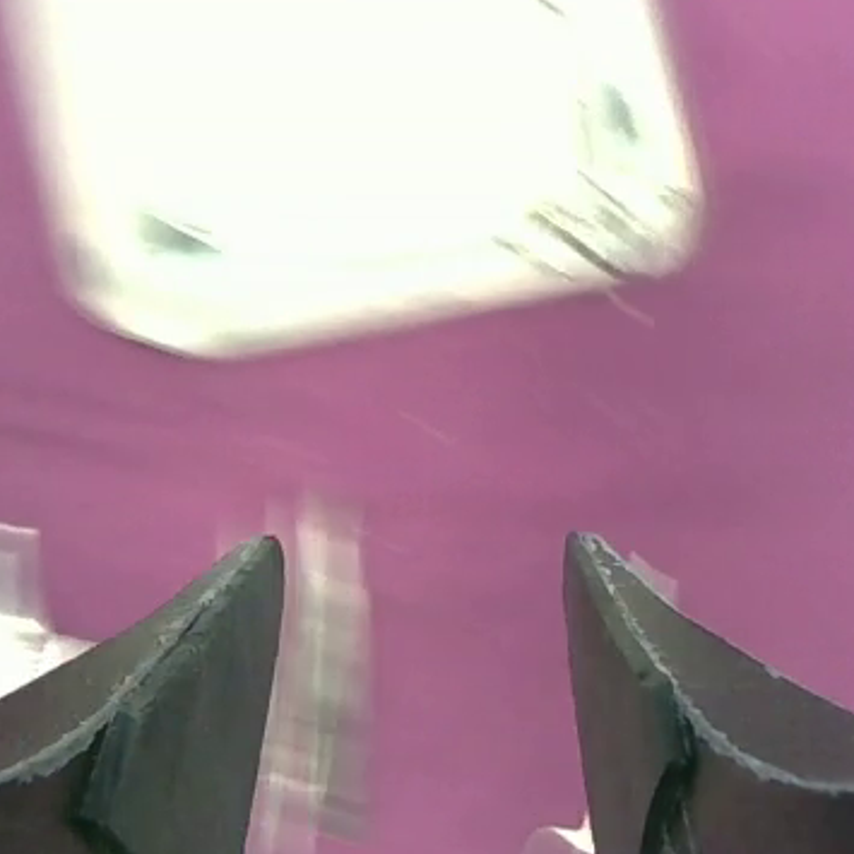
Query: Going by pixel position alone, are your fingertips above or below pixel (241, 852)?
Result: Above.
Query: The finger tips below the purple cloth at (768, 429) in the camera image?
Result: Yes.
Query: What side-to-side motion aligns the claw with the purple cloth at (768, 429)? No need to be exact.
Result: 14 centimetres to the right.
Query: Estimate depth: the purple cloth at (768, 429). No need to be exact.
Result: 42 centimetres.
